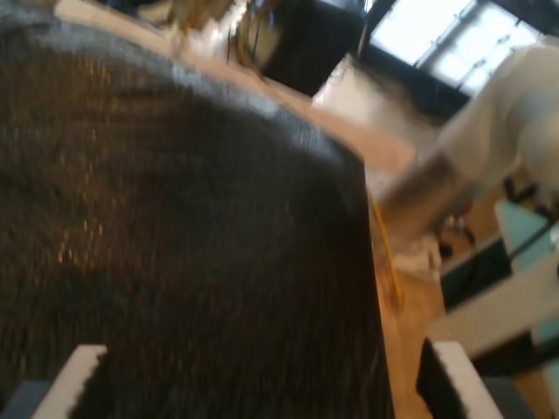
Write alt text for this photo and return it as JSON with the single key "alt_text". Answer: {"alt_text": "Blurry, tilted view past two gripper fingertips of a dark, glossy surface, with pale machinery and a bright window behind."}
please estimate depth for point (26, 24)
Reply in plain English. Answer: It's about 55.6cm away.
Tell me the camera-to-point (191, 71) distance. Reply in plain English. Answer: Its depth is about 64.2cm.
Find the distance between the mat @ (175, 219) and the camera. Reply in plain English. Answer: Its depth is about 50.2cm.
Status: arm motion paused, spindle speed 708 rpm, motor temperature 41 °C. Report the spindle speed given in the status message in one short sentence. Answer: The spindle speed is 708 rpm.
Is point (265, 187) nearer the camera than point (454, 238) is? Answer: Yes.
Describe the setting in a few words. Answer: Indoors, in a cluttered workspace
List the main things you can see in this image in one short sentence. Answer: I can see a large dark, shiny sheet-like surface, two gripper fingertips, a pale robot arm-like shape, an orange cord and a bright window.
